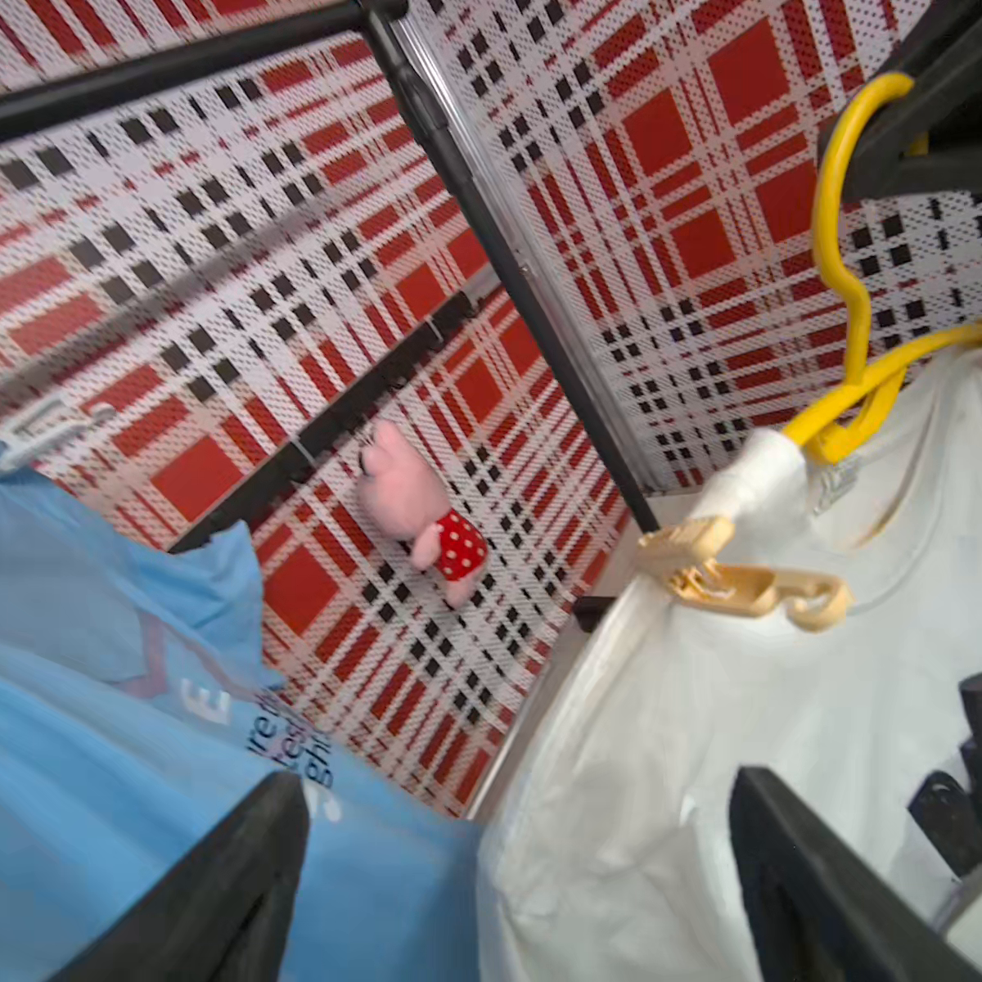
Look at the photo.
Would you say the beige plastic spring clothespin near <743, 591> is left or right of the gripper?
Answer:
Right
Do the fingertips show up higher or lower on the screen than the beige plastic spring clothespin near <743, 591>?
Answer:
Lower
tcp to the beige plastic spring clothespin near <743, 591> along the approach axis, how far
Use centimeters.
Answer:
6.0 cm
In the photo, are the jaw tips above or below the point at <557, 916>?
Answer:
Above
